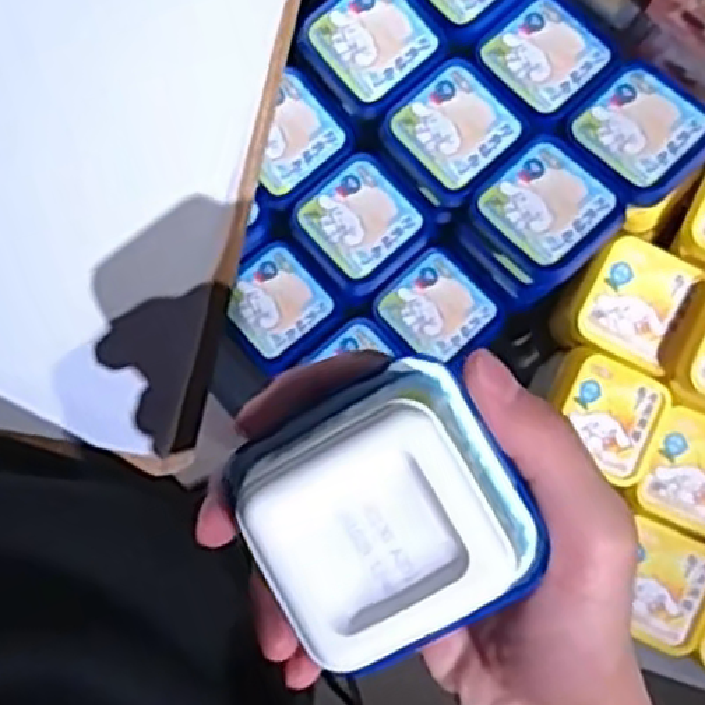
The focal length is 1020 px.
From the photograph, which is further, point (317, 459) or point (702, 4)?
point (702, 4)

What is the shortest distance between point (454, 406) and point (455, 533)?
0.147 ft

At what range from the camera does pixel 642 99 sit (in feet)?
2.021

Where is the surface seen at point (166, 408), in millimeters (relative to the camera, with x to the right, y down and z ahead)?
(-75, 22, 408)

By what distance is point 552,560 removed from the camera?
0.282 meters

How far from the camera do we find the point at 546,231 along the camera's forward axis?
1.964 ft

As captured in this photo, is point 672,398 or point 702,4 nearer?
point 702,4

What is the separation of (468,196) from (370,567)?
1.276ft

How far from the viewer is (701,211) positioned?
624 mm

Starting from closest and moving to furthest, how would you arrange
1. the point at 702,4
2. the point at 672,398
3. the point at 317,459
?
the point at 317,459
the point at 702,4
the point at 672,398

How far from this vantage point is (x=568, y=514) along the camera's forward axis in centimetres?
28.0

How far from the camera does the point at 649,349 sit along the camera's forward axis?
25.20 inches

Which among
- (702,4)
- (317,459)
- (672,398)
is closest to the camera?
(317,459)

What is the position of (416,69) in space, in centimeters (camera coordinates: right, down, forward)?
(3.9, -17.3, 61.8)

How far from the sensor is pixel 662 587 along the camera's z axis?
2.117ft

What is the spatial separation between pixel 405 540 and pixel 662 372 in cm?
42.3

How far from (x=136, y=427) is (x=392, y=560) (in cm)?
17.7

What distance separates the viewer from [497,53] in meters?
0.625

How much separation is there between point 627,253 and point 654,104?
0.296ft

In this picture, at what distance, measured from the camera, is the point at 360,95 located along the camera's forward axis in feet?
2.024

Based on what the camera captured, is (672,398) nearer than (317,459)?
No

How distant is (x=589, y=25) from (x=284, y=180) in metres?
0.212

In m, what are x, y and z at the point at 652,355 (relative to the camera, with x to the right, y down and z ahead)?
(0.184, 0.001, 0.641)
